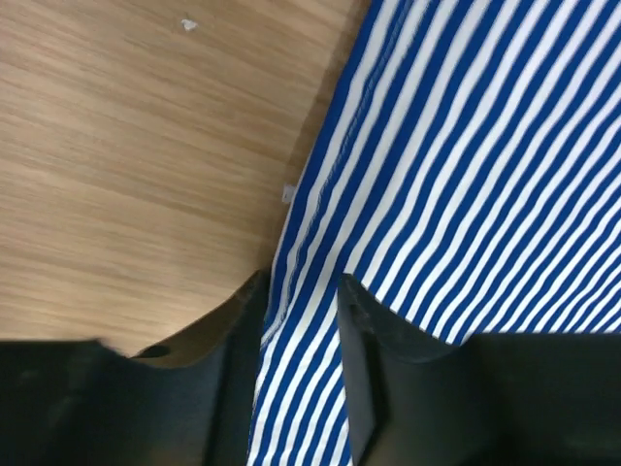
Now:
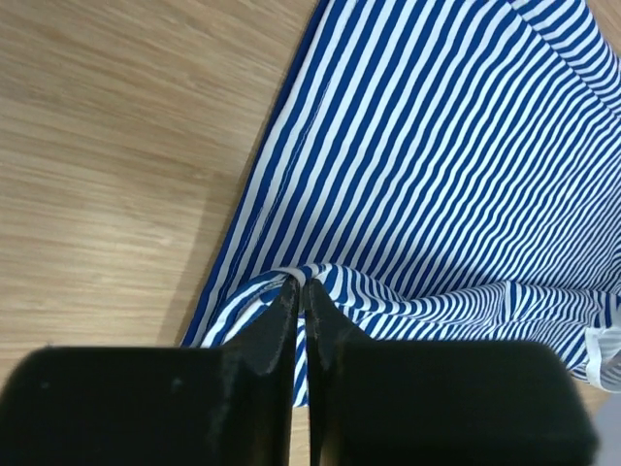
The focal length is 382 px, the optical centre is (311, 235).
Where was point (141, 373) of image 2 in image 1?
on the gripper
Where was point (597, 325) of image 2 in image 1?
out of view
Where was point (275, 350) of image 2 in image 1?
on the gripper
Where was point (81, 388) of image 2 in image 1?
on the gripper
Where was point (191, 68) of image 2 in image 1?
out of view
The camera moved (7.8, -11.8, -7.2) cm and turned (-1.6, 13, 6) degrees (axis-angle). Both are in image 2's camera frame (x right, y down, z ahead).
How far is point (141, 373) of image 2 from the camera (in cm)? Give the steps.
In image 1: it moves with the camera, so can't triangulate
Estimated depth: about 3.2 cm
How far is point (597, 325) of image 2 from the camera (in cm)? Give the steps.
In image 1: out of view, so can't triangulate
Estimated depth: about 40.0 cm
